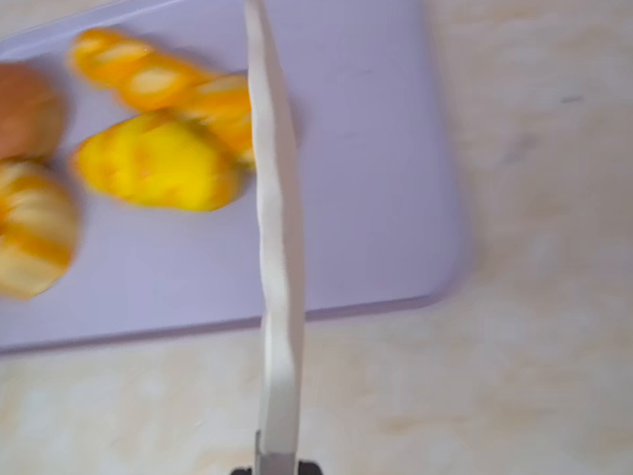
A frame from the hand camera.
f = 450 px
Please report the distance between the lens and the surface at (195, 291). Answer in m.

0.293 m.

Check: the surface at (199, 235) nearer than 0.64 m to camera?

yes

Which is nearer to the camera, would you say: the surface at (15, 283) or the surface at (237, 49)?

The surface at (15, 283).

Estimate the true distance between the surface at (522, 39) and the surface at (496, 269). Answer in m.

roughly 0.145 m

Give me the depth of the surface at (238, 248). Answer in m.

About 0.297 m.

